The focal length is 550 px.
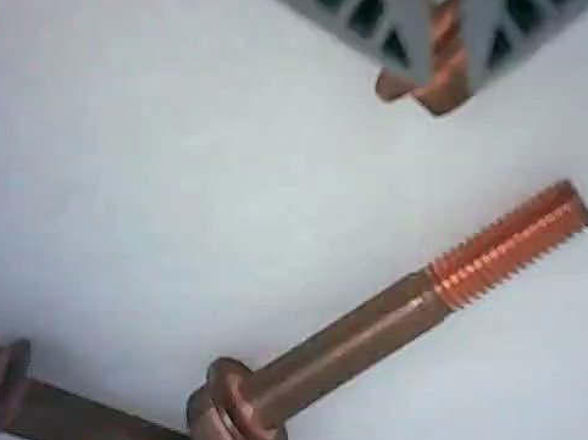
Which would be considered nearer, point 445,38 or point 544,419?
point 445,38

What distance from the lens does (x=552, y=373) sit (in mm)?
66

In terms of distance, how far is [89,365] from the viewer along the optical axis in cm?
5.7

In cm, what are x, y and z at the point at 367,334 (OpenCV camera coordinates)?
(0.7, 1.1, 5.6)

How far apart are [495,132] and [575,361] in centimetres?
3.0

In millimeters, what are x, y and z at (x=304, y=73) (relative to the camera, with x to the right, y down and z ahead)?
(1, -13, 50)

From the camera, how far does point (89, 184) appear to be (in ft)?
0.17

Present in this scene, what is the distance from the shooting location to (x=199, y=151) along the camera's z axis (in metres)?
0.05

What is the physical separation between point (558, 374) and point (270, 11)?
51mm

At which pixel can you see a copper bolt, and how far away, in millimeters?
(439, 74), 48 millimeters

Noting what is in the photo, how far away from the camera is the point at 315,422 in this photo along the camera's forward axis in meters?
0.06

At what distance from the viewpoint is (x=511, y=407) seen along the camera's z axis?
0.07 metres

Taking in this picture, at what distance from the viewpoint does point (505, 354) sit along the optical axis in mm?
64

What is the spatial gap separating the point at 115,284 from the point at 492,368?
0.04 metres

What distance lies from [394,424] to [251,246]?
0.03 metres

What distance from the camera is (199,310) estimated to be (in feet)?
0.19
